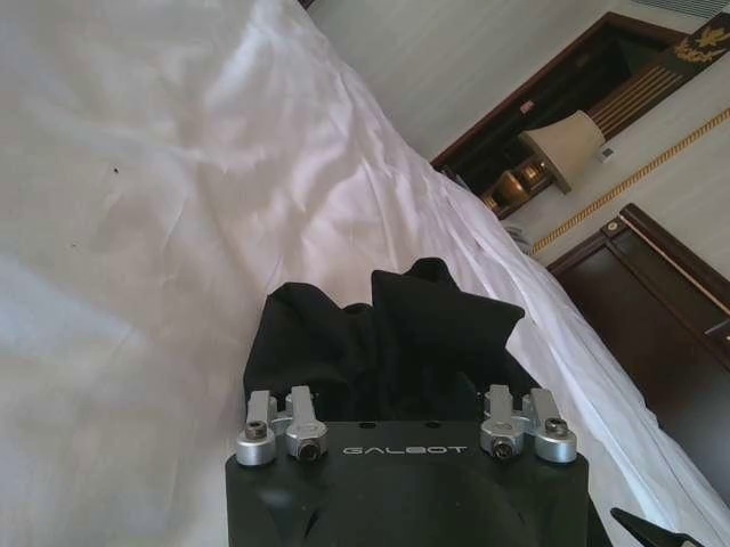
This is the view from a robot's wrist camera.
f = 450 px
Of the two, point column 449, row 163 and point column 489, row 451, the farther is point column 449, row 163.
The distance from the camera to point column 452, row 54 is 131.0in.
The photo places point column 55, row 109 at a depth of 7.9in.
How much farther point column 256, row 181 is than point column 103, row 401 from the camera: 7.8in.
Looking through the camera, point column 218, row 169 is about 11.9in away.
